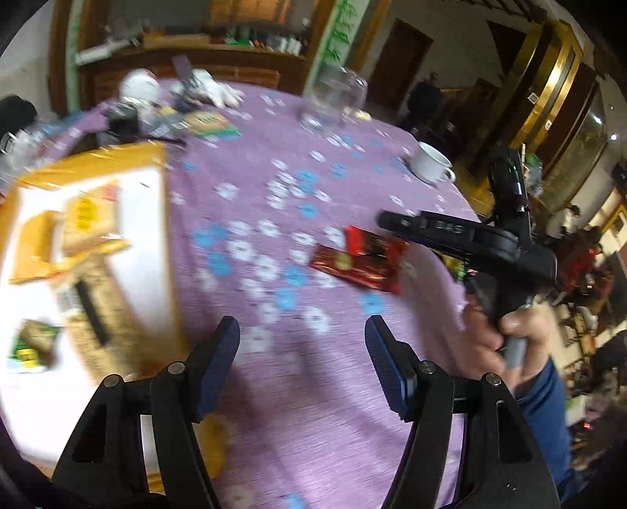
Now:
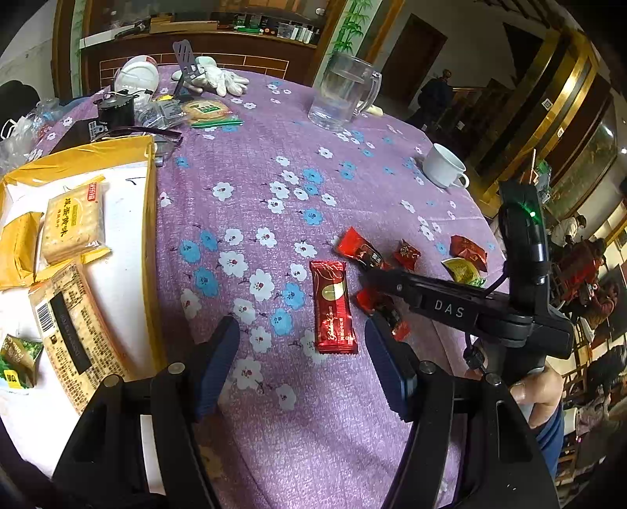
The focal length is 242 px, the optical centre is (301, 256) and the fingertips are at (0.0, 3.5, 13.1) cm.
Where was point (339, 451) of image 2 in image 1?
[346, 415]
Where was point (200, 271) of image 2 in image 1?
[213, 255]
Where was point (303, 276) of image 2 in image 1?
[303, 260]
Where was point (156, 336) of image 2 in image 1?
[175, 311]
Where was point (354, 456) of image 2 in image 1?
[360, 421]
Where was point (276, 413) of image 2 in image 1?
[286, 374]
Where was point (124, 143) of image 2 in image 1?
[135, 150]
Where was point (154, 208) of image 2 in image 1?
[167, 205]
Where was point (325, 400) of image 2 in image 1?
[330, 368]
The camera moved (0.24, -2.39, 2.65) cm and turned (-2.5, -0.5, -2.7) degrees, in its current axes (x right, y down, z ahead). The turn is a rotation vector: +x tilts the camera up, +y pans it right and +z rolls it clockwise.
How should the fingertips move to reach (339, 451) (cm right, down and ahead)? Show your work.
Same point in image 1: (346, 415)
Lens distortion: too large to triangulate
Depth by eye ≈ 13.1 cm
Right of the camera ≈ 2.8 cm
Down from the camera ≈ 14.1 cm
Offset = (right, down, depth) - fingertips = (2.8, 14.1, 13.1) - (0.0, 3.5, 13.1) = (2.8, 10.6, 0.0) cm
Would closing now pinch that exact spot? no
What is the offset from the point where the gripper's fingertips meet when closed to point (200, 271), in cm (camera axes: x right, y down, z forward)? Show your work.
Same point in image 1: (213, 255)
Lens distortion: small
Without the rotation = (213, 255) rotated by (2.5, 0.5, 2.7) degrees = (216, 240)
Shift in y = 240 - 271 = -31 px
Pixels from centre = 240 - 256 = -16 px
Depth = (focal length * move down - pixels from centre * move ahead) / shift = (242 * (-2.39) - (-16) * 2.65) / (-31) = (-578.38 - (-42.4)) / (-31) = -535.98 / (-31) = 17.3 cm
Right of the camera ≈ -7.7 cm
Down from the camera ≈ 1.1 cm
Offset = (right, down, depth) - fingertips = (-7.7, 1.1, 17.3) - (0.0, 3.5, 13.1) = (-7.7, -2.4, 4.2) cm
Would closing now pinch that exact spot? no
